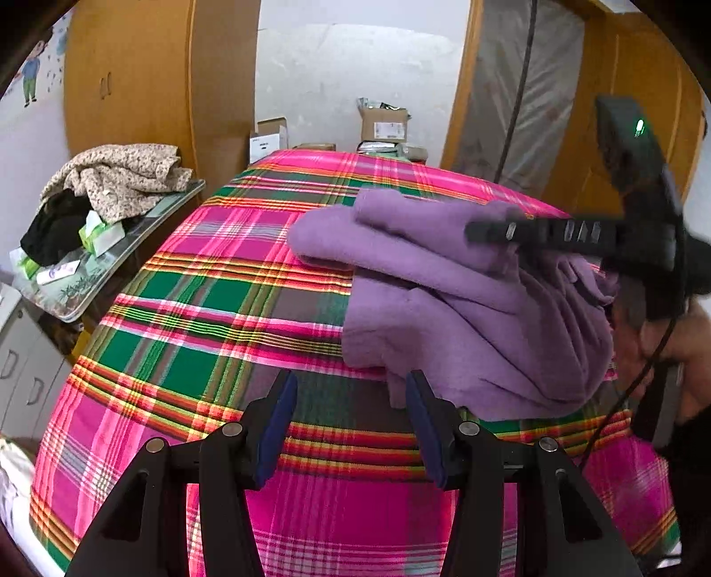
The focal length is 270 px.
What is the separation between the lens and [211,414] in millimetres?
149

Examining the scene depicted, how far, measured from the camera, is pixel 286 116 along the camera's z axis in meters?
1.081

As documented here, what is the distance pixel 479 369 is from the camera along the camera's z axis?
6.18 inches

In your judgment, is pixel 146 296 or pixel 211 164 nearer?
pixel 146 296

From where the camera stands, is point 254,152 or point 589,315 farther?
point 254,152

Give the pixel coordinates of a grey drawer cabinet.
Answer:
(22, 368)

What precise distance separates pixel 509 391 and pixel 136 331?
0.295 meters

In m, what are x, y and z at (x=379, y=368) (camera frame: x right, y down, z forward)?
(0.018, 0.043, 0.187)

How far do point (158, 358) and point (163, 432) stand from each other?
0.060m

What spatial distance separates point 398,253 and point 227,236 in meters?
0.197

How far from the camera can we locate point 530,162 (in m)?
1.322

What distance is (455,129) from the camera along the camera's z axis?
1.058 metres

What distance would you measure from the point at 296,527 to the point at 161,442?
0.309 feet

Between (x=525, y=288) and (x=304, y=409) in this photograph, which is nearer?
(x=304, y=409)

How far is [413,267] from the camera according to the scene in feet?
0.621

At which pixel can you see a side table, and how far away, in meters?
(146, 231), 0.505 meters

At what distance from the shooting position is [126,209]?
46.7 cm

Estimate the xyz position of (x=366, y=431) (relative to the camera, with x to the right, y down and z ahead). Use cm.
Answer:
(0.8, 7.7, 15.5)

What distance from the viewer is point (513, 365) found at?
6.45 inches

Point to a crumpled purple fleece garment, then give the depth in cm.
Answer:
(466, 310), 18.7 cm
